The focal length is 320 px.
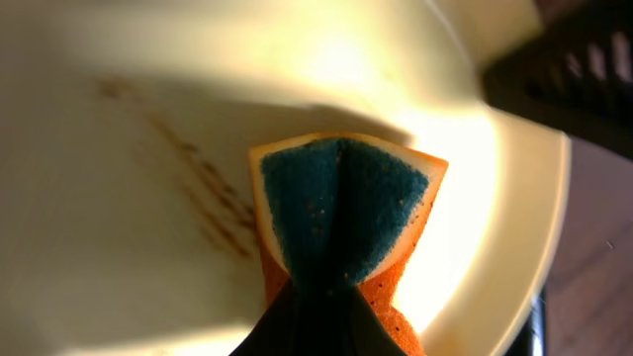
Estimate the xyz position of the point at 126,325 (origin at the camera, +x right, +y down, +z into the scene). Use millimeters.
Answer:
(-62, 47, 101)

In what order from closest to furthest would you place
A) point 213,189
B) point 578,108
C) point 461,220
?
point 578,108 → point 213,189 → point 461,220

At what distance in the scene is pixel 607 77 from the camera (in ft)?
0.247

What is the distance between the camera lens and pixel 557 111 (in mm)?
81

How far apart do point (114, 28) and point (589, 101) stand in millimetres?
123

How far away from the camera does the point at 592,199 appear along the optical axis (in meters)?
0.150

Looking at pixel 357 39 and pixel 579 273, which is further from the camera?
pixel 579 273

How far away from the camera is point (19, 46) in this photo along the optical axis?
0.080 m

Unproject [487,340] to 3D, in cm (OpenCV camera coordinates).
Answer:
(7.3, 7.1, 13.9)

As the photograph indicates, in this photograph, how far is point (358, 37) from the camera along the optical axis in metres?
0.103

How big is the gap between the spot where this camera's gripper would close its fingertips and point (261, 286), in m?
0.023

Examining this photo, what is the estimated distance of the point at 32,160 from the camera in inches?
3.35

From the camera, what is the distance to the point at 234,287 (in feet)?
0.350

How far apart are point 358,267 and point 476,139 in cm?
7.7

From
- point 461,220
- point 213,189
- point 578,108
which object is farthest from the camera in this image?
point 461,220

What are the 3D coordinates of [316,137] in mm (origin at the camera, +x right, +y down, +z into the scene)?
(-1, -13, 107)

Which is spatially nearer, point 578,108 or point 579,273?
point 578,108

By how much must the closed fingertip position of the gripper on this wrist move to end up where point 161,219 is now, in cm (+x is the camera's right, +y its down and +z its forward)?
(-4.8, -2.1, 0.3)

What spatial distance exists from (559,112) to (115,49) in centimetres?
11.9

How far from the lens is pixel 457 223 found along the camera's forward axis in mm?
130

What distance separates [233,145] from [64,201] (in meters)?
0.049

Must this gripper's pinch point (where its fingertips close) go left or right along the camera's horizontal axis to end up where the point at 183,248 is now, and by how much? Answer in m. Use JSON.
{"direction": "left", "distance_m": 0.042}

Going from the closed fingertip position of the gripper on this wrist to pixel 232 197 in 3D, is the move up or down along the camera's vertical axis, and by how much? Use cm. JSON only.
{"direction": "up", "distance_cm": 2.8}

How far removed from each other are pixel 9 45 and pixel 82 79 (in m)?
0.016

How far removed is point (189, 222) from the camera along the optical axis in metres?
0.100

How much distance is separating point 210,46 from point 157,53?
15 mm

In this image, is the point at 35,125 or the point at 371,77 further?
the point at 371,77
